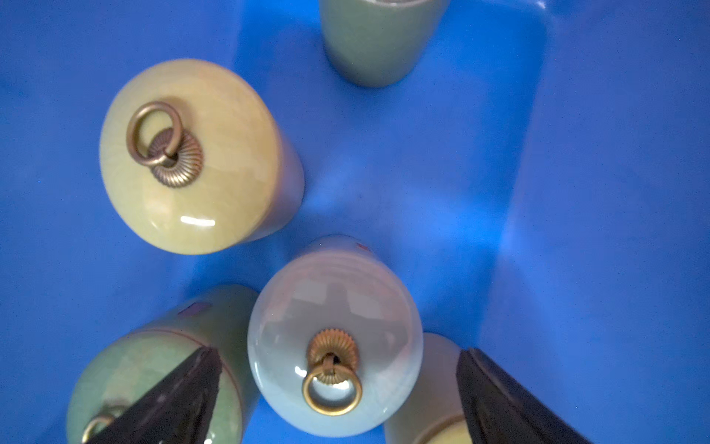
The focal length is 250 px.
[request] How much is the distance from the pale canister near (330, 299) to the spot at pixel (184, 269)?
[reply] About 14.9 cm.
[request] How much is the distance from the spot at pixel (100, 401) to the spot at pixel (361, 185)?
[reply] About 17.8 cm.
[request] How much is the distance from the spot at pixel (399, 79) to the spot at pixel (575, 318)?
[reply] About 17.9 cm.
